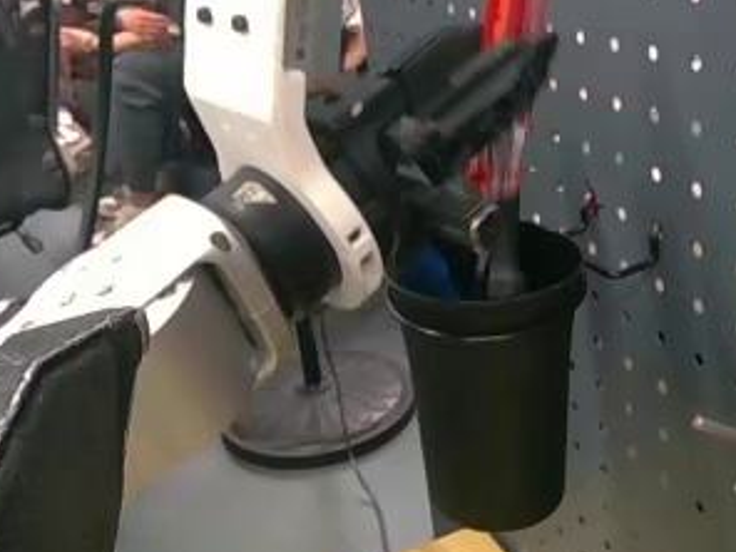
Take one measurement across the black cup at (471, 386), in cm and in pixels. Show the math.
True size ≈ 6.3 cm
Endpoints: (417, 398), (568, 367)
Apparent size = √((568 - 417)² + (398 - 367)²) = 154 px
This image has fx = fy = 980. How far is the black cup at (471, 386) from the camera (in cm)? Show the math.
Distance from the camera = focal length × true size / apparent size = 980 × 6.3 / 154 = 40.1 cm
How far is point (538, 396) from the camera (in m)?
0.383
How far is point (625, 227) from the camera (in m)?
0.410
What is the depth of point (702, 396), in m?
0.390
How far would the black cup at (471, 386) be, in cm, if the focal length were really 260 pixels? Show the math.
Distance from the camera = focal length × true size / apparent size = 260 × 6.3 / 154 = 10.6 cm
